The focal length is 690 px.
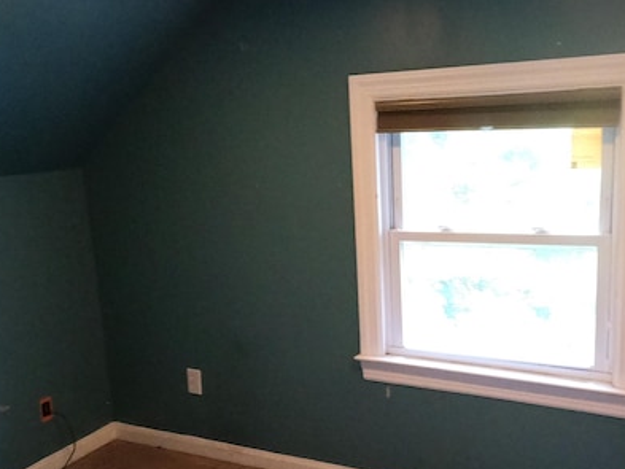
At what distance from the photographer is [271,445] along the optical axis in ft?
9.55

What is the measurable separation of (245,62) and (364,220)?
0.75 metres

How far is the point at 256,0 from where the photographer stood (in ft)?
8.50

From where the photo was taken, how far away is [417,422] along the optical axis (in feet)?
8.45

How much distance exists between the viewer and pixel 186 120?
111 inches

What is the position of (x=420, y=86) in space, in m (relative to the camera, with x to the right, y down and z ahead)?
(0.36, -0.49, 2.35)

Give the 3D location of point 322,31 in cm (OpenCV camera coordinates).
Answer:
(4, -72, 249)

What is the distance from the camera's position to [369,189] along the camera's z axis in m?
2.50

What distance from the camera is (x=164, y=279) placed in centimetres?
304

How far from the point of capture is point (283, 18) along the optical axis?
2.55 m

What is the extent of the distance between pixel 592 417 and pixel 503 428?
0.31 metres

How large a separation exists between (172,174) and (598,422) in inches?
74.3

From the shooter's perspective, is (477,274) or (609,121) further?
(477,274)

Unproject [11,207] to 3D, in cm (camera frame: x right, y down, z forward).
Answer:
(-122, -11, 285)

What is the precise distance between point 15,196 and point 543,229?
206cm

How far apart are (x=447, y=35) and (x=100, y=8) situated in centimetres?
112

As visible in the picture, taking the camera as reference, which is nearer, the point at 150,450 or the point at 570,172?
the point at 570,172

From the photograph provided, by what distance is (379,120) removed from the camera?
2441mm

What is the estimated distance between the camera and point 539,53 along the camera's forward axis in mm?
2158

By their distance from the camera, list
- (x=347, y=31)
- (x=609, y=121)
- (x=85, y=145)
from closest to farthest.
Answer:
(x=609, y=121)
(x=347, y=31)
(x=85, y=145)

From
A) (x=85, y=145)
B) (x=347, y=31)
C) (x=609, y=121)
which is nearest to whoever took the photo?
(x=609, y=121)

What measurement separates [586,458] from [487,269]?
72 cm
